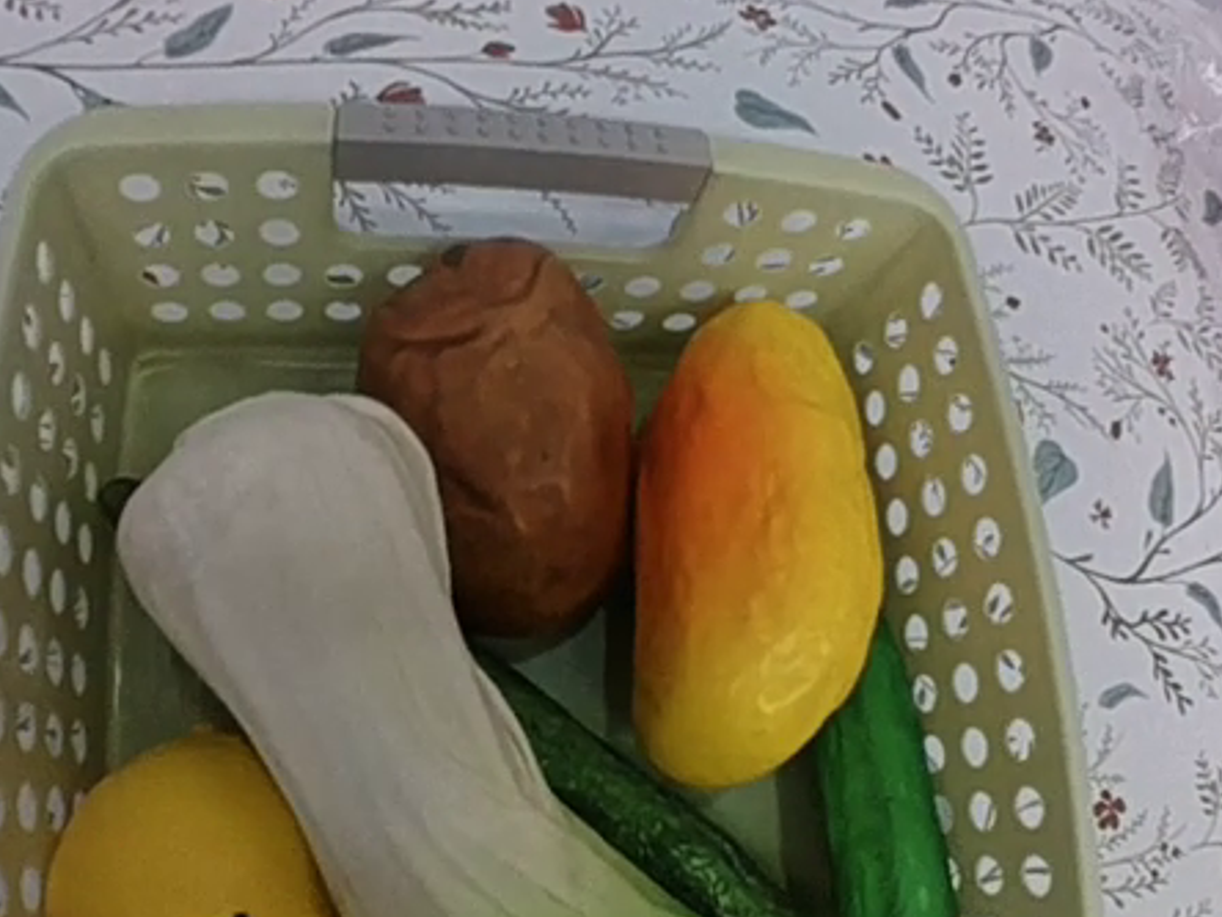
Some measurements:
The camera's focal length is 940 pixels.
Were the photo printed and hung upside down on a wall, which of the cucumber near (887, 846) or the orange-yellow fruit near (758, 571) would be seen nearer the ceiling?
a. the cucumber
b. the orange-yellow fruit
a

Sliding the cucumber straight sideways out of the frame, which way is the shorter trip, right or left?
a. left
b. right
b

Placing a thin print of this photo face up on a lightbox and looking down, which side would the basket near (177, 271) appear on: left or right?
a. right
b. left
b

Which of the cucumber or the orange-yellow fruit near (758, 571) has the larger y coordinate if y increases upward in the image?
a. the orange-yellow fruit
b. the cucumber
a

